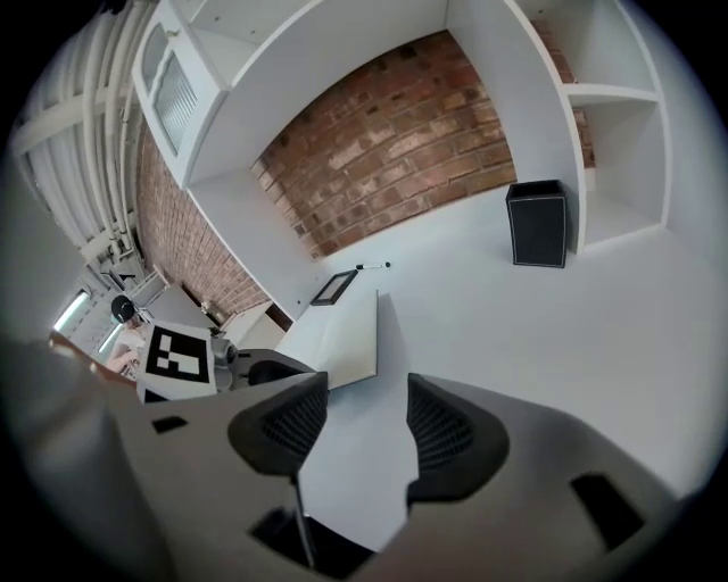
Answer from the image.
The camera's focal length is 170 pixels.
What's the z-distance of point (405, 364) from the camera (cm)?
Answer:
23.0 cm
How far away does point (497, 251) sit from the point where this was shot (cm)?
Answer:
29.6 cm
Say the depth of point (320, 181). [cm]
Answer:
51.7 cm
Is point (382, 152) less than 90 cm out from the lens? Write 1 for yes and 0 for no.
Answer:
1
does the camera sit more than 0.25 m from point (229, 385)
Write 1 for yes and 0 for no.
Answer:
0
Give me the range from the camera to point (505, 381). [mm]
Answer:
144 mm
